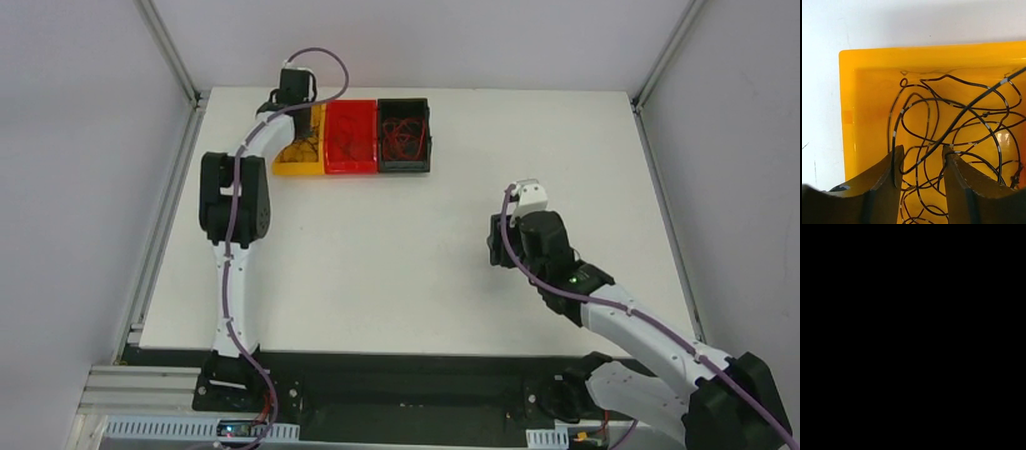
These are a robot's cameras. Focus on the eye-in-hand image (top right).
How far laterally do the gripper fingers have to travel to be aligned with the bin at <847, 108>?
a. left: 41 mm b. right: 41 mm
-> a
